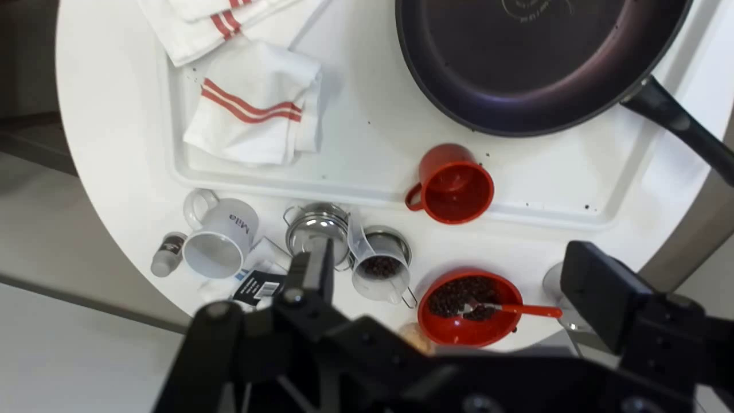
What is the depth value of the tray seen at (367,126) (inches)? 22.4 inches
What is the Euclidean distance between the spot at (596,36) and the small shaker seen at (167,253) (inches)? 25.1 inches
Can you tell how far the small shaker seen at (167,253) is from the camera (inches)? 24.4 inches
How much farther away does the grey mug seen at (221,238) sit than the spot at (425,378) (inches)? 20.5 inches
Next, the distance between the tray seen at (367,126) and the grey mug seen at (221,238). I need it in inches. 10.3 inches
